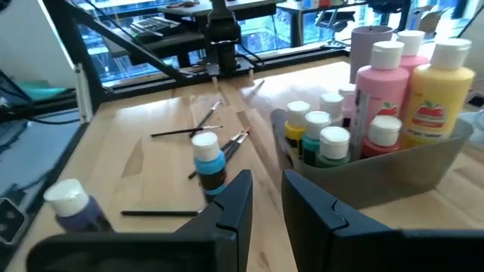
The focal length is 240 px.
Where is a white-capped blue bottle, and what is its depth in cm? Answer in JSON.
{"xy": [209, 159], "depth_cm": 25.9}
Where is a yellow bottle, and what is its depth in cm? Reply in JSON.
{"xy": [441, 82], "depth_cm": 23.2}
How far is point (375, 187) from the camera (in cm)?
26.6
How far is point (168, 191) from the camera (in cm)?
34.2
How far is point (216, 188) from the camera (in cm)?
27.7
